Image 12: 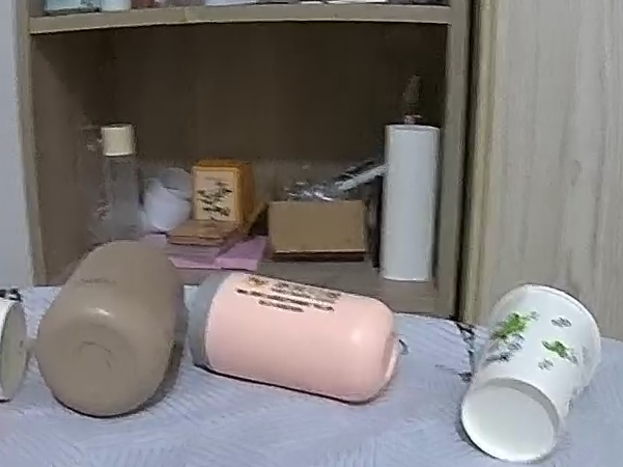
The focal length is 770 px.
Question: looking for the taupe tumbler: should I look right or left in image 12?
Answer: Left

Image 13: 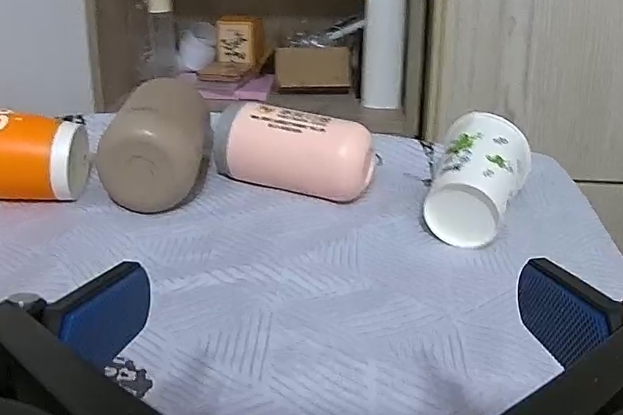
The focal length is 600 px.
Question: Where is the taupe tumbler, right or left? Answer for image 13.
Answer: Left

